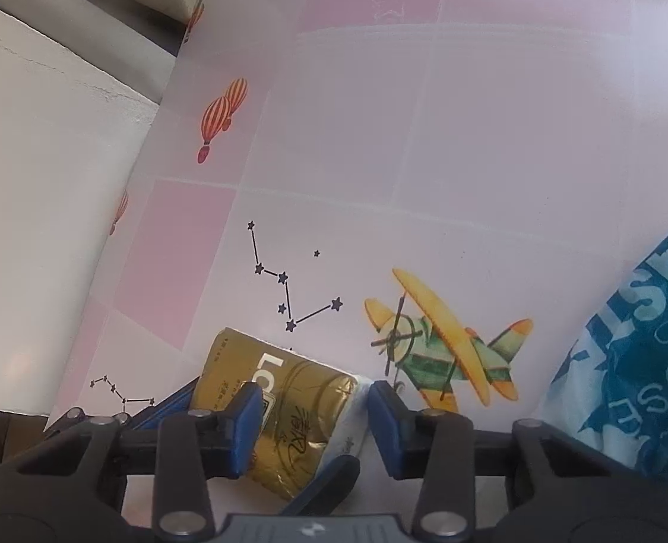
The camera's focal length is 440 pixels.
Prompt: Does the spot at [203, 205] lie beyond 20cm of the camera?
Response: Yes.

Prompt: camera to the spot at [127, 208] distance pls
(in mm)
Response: 320mm.

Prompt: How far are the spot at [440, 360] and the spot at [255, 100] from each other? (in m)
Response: 0.20m.

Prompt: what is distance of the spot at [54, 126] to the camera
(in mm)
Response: 258mm.

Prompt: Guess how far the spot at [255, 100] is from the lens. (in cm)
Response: 27cm.

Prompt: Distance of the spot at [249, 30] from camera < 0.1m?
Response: No.

